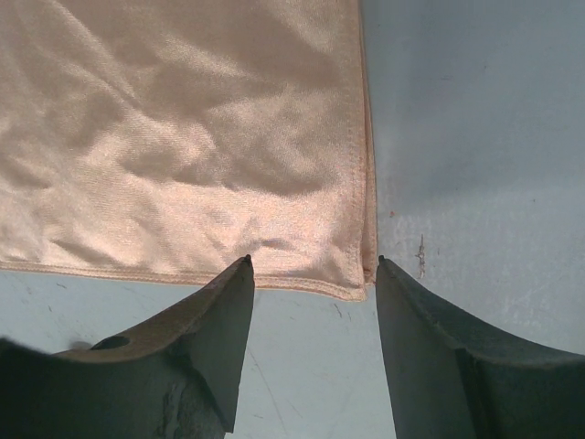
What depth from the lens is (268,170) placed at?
16.3cm

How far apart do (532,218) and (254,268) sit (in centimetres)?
12.5

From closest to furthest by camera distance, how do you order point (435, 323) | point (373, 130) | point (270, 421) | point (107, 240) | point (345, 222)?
point (435, 323) → point (373, 130) → point (345, 222) → point (107, 240) → point (270, 421)

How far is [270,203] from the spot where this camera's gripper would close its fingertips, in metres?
0.038

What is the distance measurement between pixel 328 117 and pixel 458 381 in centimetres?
10.3

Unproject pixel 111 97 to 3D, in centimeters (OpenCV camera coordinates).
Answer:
(-7.4, -5.0, 16.6)

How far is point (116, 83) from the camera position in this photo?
161 millimetres

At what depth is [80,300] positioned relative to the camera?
0.269 meters

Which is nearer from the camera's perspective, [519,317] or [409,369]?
[409,369]

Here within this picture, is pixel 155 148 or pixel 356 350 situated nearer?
pixel 155 148

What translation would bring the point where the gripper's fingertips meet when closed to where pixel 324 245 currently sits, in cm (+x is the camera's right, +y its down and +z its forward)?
(0.7, -0.5, 2.7)

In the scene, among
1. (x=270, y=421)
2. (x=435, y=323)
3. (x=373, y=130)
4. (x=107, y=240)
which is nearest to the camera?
(x=435, y=323)

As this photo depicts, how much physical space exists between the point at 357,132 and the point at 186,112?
0.068 m

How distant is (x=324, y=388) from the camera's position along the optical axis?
0.242 meters

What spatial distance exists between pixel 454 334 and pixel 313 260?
0.360ft

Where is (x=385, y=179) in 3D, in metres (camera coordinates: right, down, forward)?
(0.036, -0.015, 0.149)

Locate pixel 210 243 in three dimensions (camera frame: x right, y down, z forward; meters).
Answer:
(-0.040, 0.012, 0.199)

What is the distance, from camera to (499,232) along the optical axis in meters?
0.146

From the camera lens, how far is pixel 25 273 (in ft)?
0.887

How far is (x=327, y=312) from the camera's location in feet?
0.663

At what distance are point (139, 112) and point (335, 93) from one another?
8.3cm

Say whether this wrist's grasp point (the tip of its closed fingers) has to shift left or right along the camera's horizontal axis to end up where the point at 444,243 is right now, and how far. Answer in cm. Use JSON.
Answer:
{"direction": "right", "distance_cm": 5.4}

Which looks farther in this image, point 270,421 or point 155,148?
point 270,421

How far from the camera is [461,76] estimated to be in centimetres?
12.0

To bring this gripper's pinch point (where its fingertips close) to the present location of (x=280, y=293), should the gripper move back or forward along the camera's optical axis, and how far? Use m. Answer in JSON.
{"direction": "forward", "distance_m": 0.055}

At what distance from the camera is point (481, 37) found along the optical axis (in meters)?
0.112

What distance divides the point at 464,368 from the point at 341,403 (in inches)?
8.31
